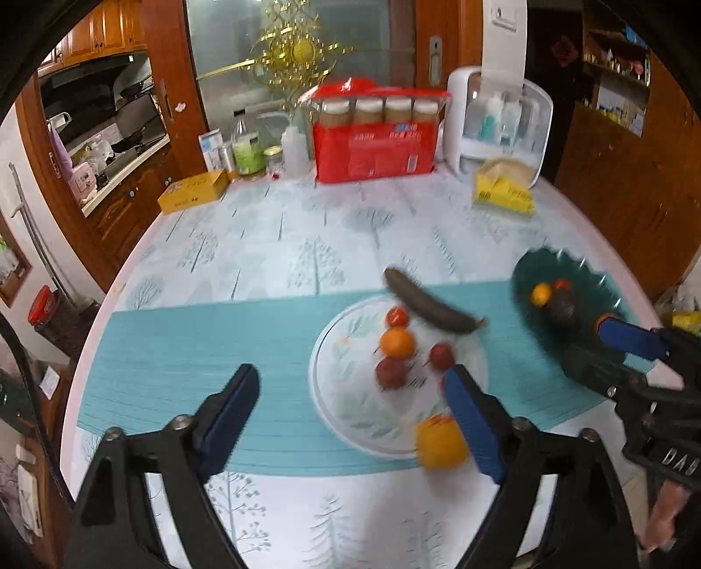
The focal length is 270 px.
depth reading for the red box @ (372,151) - 51.6 centimetres.
depth reading for point (430,189) - 55.0 centimetres.
depth reading for point (553,247) - 41.6 centimetres.
depth reading for point (504,195) - 44.8 centimetres.
